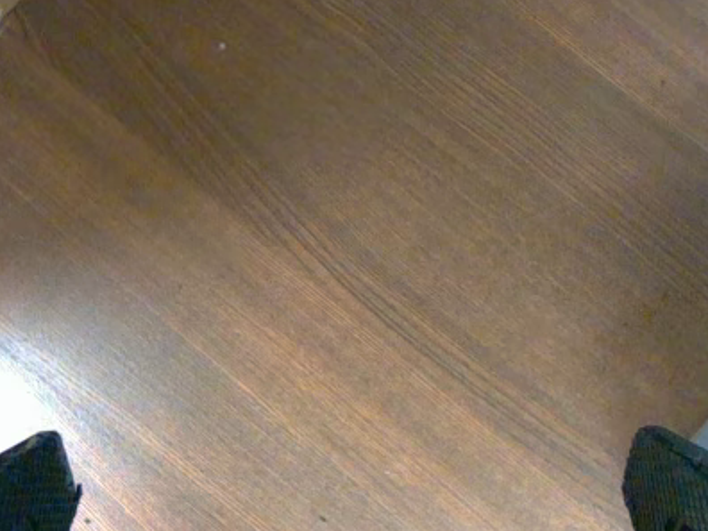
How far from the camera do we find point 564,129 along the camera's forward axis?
46.6 cm

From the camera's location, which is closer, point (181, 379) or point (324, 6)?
point (181, 379)

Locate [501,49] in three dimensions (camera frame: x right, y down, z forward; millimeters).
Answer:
(122, -179, 476)

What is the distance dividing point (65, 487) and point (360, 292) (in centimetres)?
36.6

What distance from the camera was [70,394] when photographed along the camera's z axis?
1.491 ft

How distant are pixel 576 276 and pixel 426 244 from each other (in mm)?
120

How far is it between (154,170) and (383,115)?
19.2 centimetres

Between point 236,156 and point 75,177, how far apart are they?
0.439 feet

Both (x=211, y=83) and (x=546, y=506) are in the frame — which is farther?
(x=211, y=83)

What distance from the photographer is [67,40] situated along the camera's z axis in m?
0.49

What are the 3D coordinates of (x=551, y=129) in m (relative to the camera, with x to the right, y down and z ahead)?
(0.160, -0.110, 0.466)

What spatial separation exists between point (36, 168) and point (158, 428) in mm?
235

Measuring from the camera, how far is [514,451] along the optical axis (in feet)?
1.44

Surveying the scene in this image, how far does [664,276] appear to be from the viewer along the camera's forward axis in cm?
45.0

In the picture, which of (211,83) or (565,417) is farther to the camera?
(211,83)

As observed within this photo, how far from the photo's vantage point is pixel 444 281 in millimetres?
455

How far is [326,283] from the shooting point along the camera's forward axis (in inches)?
18.03

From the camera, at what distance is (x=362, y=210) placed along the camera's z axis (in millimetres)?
464

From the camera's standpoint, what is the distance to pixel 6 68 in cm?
48.7

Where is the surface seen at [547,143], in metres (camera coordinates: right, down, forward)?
(0.157, -0.098, 0.465)

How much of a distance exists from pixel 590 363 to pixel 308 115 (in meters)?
0.30
